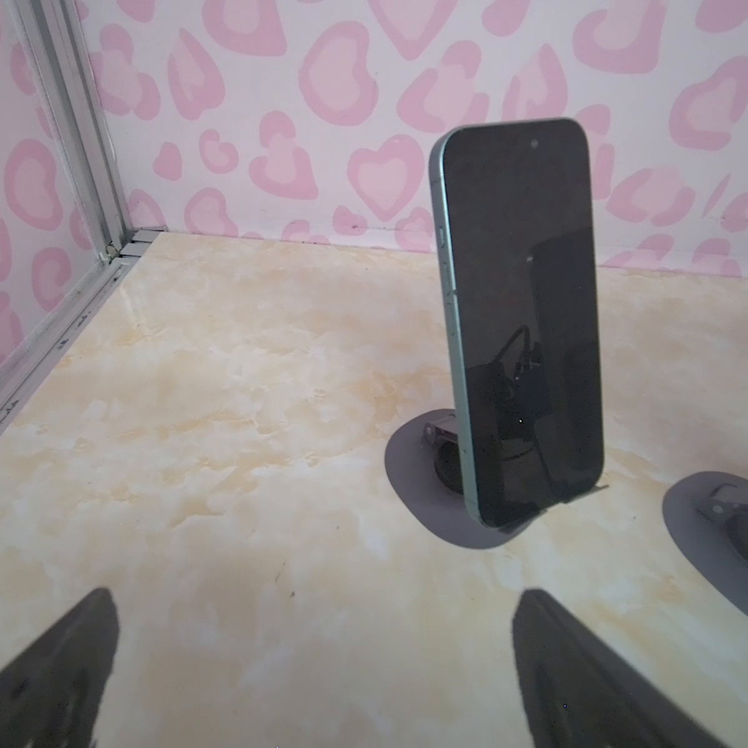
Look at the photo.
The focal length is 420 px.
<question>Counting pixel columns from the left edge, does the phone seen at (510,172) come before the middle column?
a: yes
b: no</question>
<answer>b: no</answer>
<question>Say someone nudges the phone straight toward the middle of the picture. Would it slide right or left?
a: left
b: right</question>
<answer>a: left</answer>
